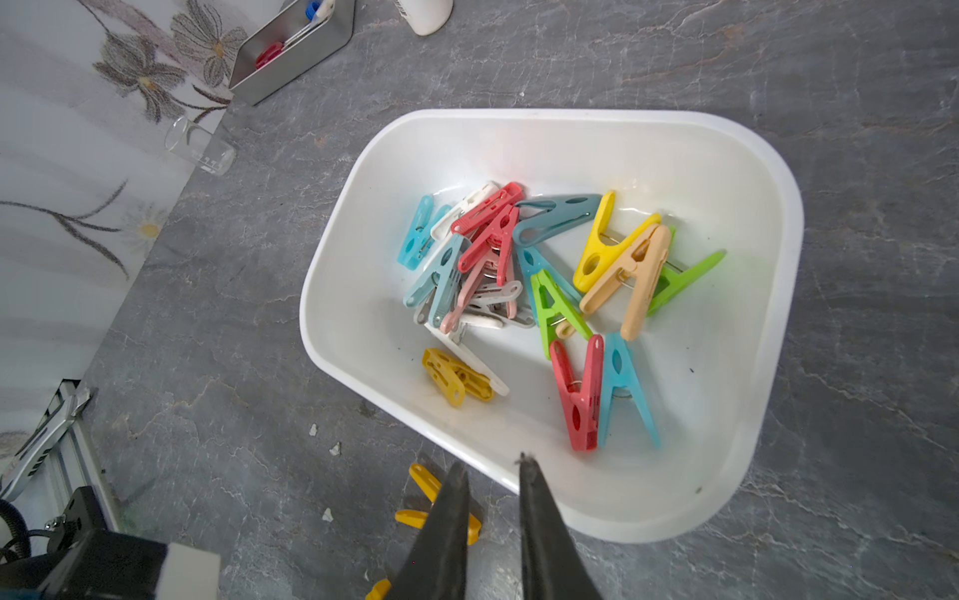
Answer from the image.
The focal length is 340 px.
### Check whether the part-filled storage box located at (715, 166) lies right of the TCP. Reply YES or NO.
YES.

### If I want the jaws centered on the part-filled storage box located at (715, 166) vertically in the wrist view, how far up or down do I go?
6.7 cm up.

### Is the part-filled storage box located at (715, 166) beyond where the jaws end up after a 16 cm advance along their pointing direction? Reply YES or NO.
NO.

